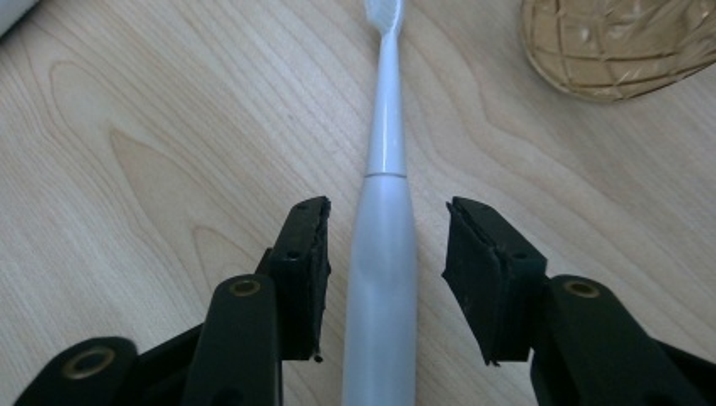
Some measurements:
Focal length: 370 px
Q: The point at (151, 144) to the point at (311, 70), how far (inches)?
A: 2.9in
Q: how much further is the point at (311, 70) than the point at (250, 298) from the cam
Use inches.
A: 3.5in
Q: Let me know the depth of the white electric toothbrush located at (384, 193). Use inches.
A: 5.2in
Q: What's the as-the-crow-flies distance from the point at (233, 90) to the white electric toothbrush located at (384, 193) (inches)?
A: 3.1in
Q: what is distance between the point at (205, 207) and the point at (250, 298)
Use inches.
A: 3.8in
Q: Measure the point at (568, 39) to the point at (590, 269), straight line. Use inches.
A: 3.4in
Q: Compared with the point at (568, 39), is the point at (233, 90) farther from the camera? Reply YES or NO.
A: YES
